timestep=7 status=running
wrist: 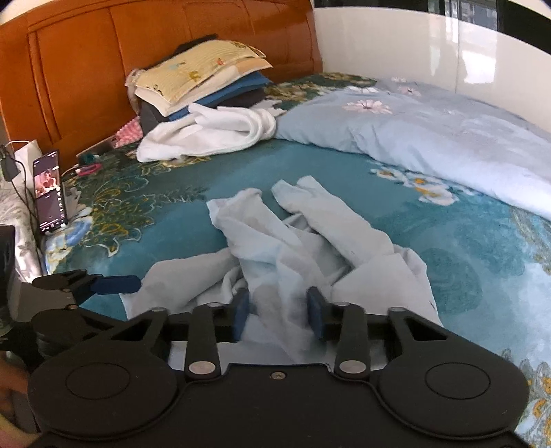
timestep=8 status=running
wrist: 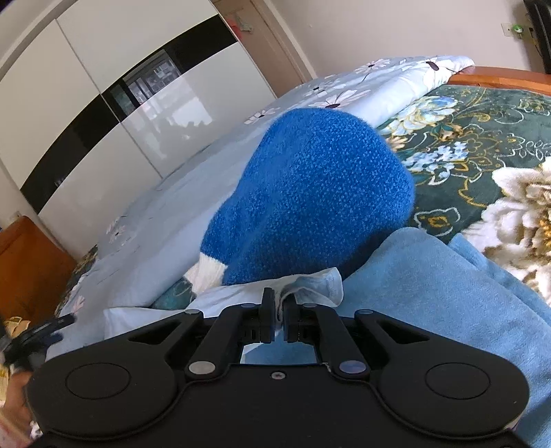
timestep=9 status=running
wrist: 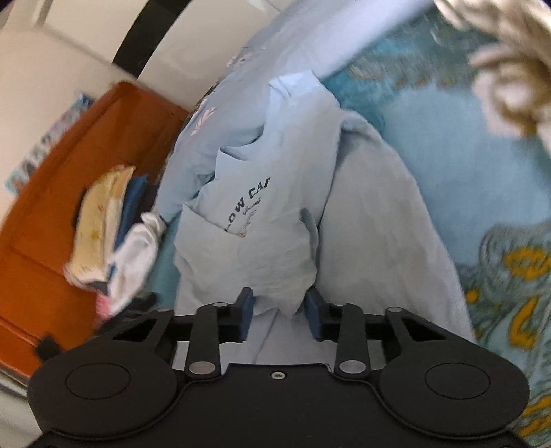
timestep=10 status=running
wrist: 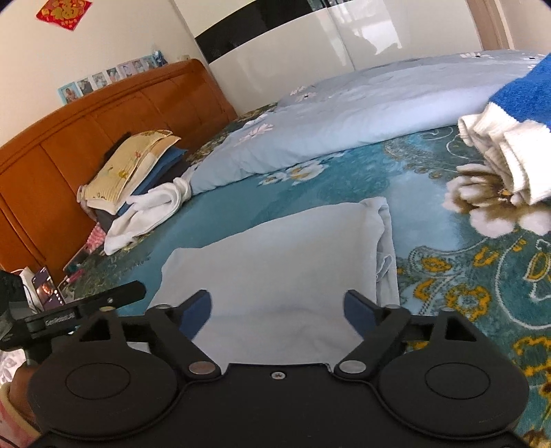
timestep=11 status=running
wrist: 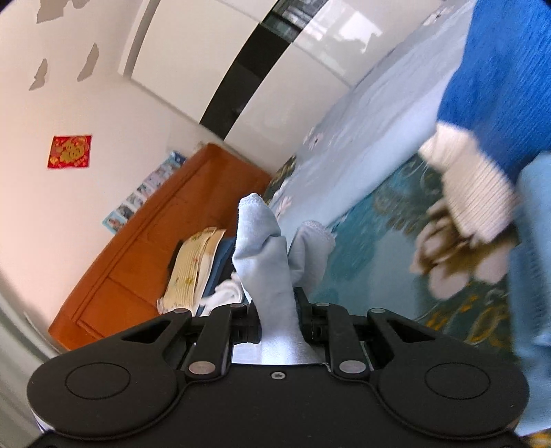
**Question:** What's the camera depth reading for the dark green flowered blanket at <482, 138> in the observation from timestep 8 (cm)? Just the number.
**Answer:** 28.1

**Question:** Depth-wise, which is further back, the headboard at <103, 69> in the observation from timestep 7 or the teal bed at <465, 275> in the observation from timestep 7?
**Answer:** headboard

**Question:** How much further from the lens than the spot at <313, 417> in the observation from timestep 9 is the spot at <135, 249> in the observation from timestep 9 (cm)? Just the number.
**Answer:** 54.0

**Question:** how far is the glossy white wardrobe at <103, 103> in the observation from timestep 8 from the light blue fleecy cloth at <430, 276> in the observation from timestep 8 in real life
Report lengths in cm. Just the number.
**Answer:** 205.4

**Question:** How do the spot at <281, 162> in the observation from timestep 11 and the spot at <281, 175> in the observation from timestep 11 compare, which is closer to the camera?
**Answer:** spot at <281, 175> in the observation from timestep 11

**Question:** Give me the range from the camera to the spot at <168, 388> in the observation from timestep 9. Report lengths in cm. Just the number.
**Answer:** 4.7

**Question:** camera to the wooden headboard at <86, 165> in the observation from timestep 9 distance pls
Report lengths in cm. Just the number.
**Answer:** 90.6

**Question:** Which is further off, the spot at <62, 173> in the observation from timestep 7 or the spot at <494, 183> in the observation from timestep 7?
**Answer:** spot at <62, 173> in the observation from timestep 7

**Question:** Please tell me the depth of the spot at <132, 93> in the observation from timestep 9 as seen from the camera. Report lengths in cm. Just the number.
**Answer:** 128.7

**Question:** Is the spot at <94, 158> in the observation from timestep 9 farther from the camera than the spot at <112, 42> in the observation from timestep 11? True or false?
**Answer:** False.

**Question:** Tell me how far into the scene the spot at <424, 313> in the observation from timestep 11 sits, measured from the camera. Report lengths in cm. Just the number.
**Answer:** 22.8

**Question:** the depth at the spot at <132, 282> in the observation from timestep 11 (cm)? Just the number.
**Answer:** 108.4

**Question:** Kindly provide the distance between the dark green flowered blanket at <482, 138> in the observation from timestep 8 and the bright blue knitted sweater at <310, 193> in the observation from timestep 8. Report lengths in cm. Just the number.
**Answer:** 30.9

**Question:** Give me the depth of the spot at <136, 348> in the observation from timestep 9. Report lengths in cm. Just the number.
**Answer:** 5.9

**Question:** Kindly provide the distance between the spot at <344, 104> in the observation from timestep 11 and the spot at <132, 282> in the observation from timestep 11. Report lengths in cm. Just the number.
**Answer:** 136.5

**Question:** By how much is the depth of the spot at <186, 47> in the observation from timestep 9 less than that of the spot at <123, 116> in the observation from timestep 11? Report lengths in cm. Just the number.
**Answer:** 28.2

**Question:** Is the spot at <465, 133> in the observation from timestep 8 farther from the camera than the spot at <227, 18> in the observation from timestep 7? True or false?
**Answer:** False.

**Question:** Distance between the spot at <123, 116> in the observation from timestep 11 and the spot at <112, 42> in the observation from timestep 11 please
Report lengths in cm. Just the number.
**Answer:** 85.5

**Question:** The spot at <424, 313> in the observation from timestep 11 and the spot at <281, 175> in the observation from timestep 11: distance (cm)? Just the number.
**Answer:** 153.8

